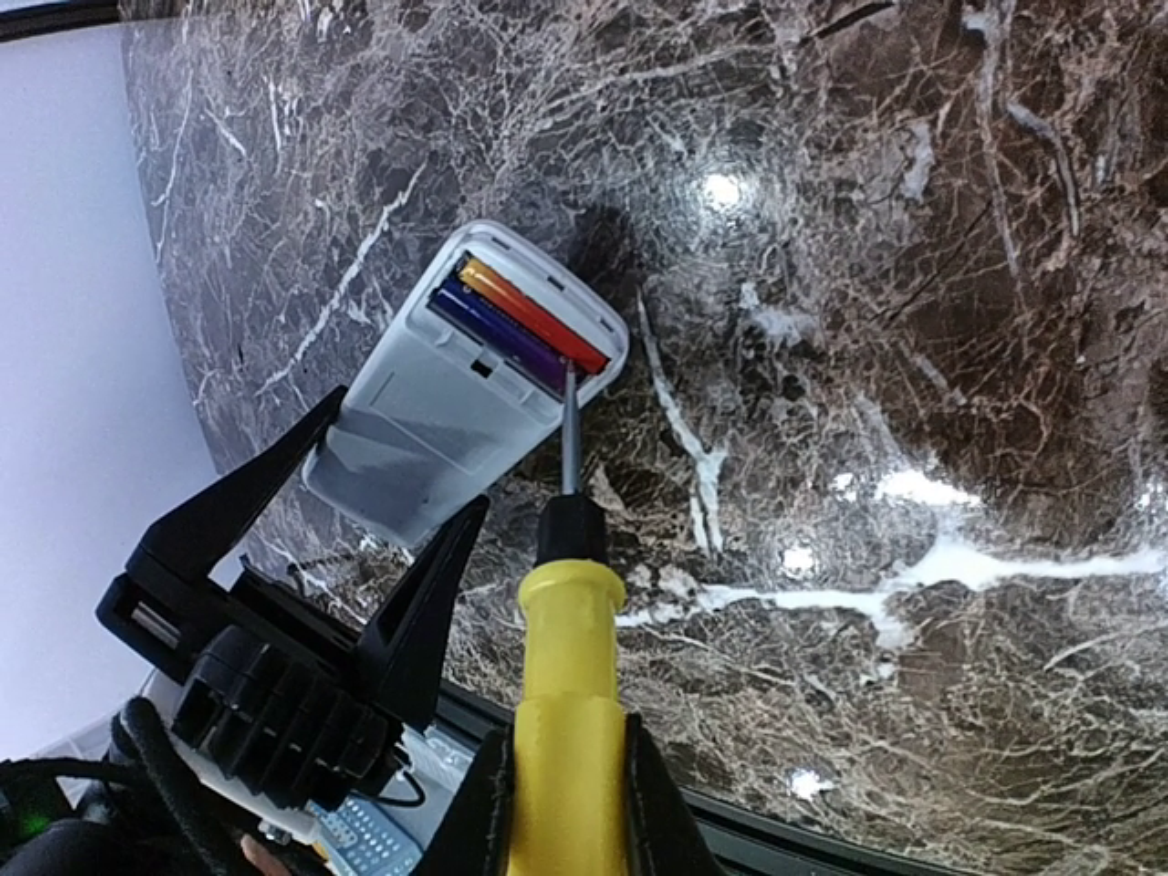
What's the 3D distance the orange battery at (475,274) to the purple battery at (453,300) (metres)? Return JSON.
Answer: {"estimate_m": 0.009}
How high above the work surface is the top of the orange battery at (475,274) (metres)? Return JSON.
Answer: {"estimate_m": 0.033}
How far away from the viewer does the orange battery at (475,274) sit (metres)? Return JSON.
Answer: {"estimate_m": 0.146}
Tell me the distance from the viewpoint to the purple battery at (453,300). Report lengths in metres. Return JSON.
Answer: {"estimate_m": 0.151}
